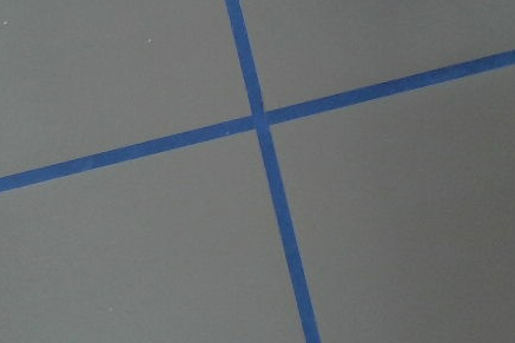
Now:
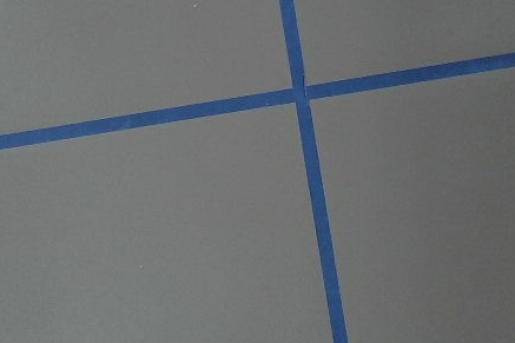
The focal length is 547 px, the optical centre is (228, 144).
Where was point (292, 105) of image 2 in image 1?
[253, 132]
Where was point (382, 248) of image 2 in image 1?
[355, 269]
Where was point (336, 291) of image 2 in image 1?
[313, 318]
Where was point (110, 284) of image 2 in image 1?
[82, 328]
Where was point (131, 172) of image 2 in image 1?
[96, 212]
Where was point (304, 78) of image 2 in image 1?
[262, 104]
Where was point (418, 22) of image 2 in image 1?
[371, 40]
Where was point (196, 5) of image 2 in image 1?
[149, 41]
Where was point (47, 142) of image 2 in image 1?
[11, 187]
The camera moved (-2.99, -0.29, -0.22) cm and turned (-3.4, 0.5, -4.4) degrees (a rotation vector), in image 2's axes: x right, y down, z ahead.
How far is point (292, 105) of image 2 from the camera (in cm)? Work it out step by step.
Match in image 1: (253, 132)
Lens distortion: small
With the camera's turn undone = (253, 132) rotated by (3.4, -0.5, 4.4) degrees = (250, 101)
Parallax in x = 250 - 292 = -42 px
Pixels from centre = 250 - 228 = 22 px
Depth = (focal length * move right - pixels from centre * move ahead) / parallax = (547 * (-2.99) - 22 * (-0.22)) / (-42) = (-1635.53 - (-4.84)) / (-42) = -1630.69 / (-42) = 38.8 cm
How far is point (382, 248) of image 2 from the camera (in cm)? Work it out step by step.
Match in image 1: (355, 269)
Lens distortion: small
With the camera's turn undone = (355, 269) rotated by (3.4, -0.5, 4.4) degrees = (340, 244)
Parallax in x = 340 - 382 = -42 px
Pixels from centre = 340 - 228 = 112 px
Depth = (focal length * move right - pixels from centre * move ahead) / parallax = (547 * (-2.99) - 112 * (-0.22)) / (-42) = (-1635.53 - (-24.64)) / (-42) = -1610.89 / (-42) = 38.4 cm
